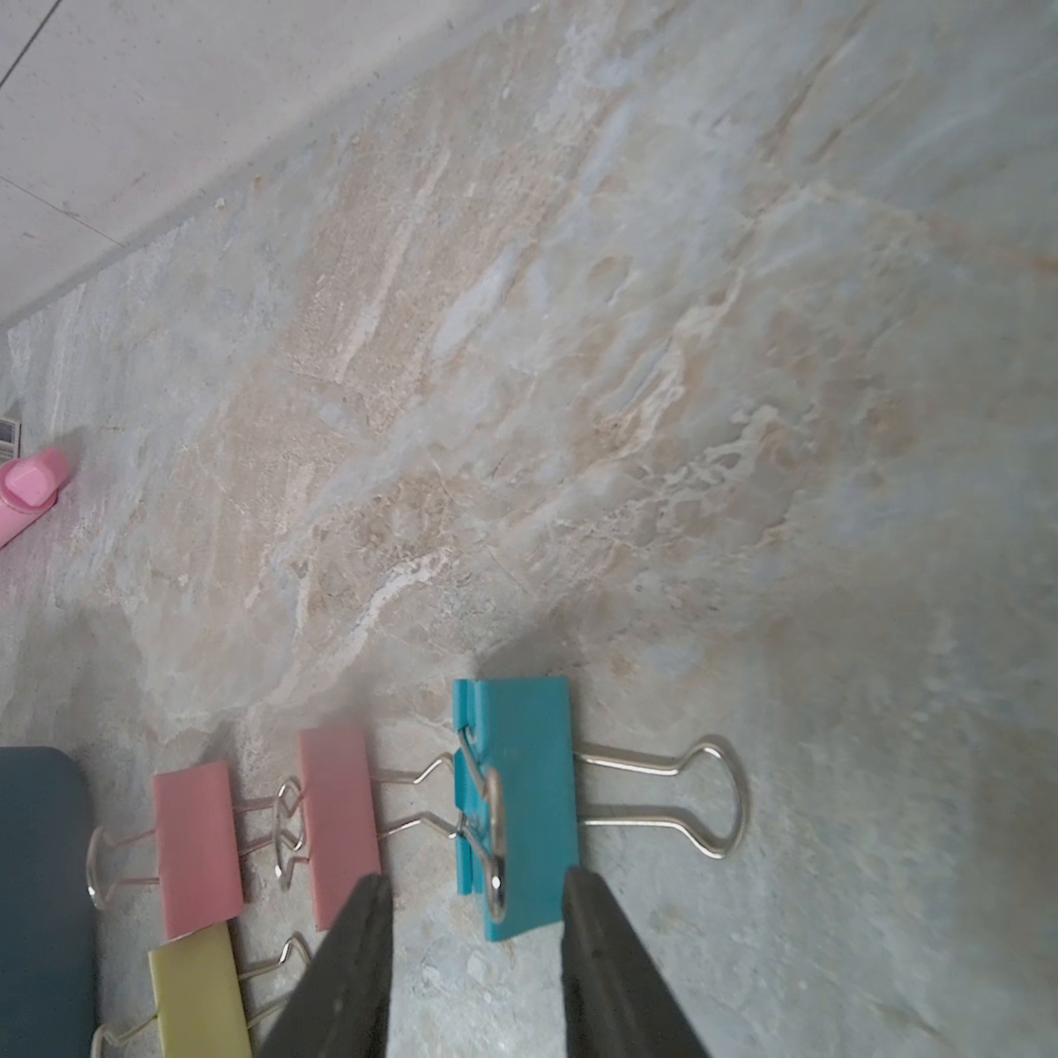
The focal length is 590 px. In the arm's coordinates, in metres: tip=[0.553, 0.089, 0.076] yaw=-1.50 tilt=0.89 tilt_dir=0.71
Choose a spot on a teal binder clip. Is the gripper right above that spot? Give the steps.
Teal binder clip: at (516, 791)
Where the gripper would land: (614, 838)
Gap right in the picture ≈ -0.012 m
Gap up in the picture ≈ 0.010 m
Picture right, in the arm's axes = (cos(yaw), sin(yaw)) = (cos(-1.50), sin(-1.50)) = (0.071, -0.997)
Picture up, in the arm's axes = (-sin(yaw), cos(yaw)) = (0.997, 0.071)
Move = gap right × picture right + gap up × picture up = -0.012 × (0.071, -0.997) + 0.010 × (0.997, 0.071) = (0.009, 0.013) m
Target = tip + move = (0.553, 0.089) + (0.009, 0.013) = (0.562, 0.102) m
Length of the move = √(0.009² + 0.013²) = 0.016 m
Lined up (within 0.02 m)? 0.016 < 0.02, so yes
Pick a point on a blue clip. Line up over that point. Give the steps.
Blue clip: at (510, 714)
Where the gripper would land: (614, 838)
Gap right in the picture ≈ -0.013 m
Gap up in the picture ≈ 0.025 m
Picture right, in the arm's axes = (cos(yaw), sin(yaw)) = (cos(-1.50), sin(-1.50)) = (0.071, -0.997)
Picture up, in the arm's axes = (-sin(yaw), cos(yaw)) = (0.997, 0.071)
Move = gap right × picture right + gap up × picture up = -0.013 × (0.071, -0.997) + 0.025 × (0.997, 0.071) = (0.024, 0.015) m
Target = tip + move = (0.553, 0.089) + (0.024, 0.015) = (0.577, 0.104) m
Length of the move = √(0.024² + 0.015²) = 0.028 m
Already lined up (within 0.02 m)? 0.028 ≥ 0.02, so no
